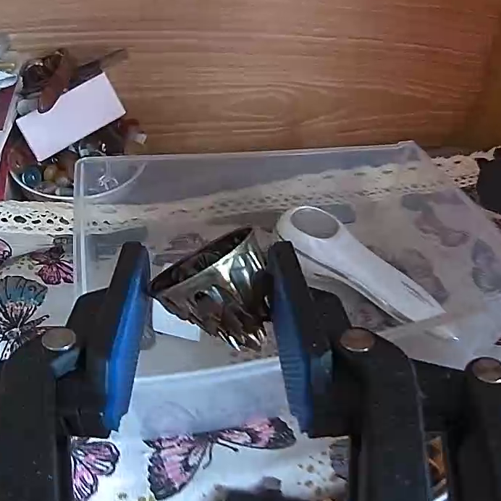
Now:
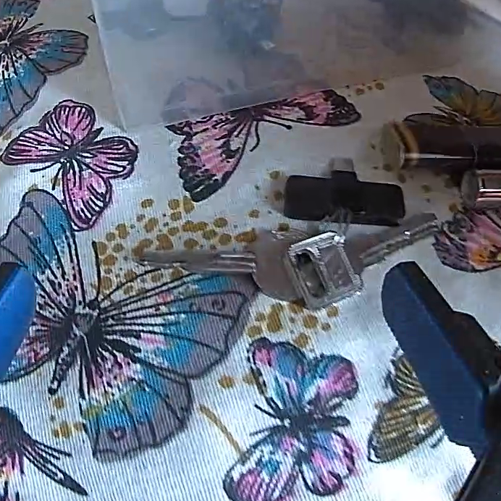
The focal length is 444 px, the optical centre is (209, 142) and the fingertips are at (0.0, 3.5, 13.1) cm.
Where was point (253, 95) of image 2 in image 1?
[213, 420]
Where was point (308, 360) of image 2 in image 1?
out of view
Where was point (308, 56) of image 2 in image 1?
[262, 390]
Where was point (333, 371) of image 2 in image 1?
out of view
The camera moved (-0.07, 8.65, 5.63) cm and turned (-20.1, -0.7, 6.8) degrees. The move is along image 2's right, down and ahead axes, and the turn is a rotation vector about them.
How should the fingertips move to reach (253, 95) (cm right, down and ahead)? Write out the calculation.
In image 1: (213, 420)
Lens distortion: too large to triangulate
Depth ≈ 17.4 cm
Right of the camera = (x − centre x) × depth / focal length = (253 − 209) × 17.4 / 444 = 1.7 cm
Down from the camera = (y − centre y) × depth / focal length = (95 − 142) × 17.4 / 444 = -1.8 cm
Offset = (right, down, depth) − fingertips = (1.7, -1.8, 17.4) − (0.0, 3.5, 13.1) = (1.7, -5.3, 4.3) cm
Between the fingers? no
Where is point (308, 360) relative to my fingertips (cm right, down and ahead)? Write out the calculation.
In image 1: out of view, so can't triangulate
Depth ≈ 11.7 cm
Right of the camera ≈ 2.9 cm
Down from the camera ≈ 6.4 cm
Offset = (right, down, depth) − fingertips = (2.9, 6.4, 11.7) − (0.0, 3.5, 13.1) = (2.9, 2.9, -1.4) cm
Between the fingers? no
